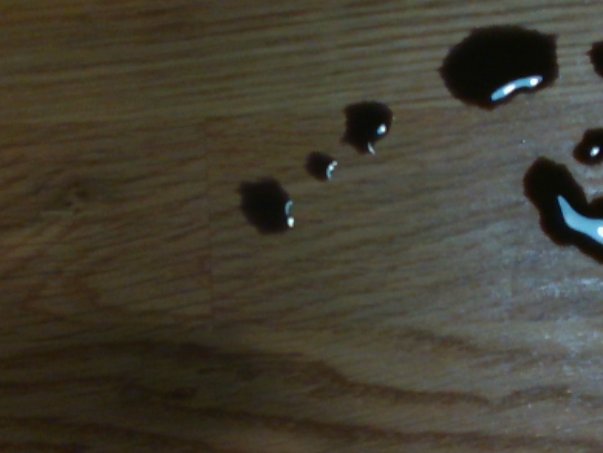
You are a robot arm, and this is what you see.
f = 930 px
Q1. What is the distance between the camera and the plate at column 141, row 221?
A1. No plate visible.

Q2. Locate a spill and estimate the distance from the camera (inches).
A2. column 597, row 147, 8.3 inches

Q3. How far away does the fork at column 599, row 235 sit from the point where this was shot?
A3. Not in the image.

